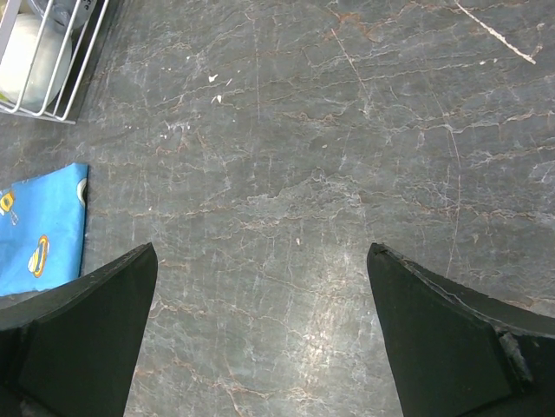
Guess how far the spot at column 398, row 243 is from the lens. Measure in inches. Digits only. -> 9.8
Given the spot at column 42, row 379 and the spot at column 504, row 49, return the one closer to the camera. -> spot at column 42, row 379
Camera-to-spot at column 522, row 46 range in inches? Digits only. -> 9.1
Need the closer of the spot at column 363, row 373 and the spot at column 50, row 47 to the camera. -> spot at column 363, row 373
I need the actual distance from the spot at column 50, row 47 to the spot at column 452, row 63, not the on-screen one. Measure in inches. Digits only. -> 15.9
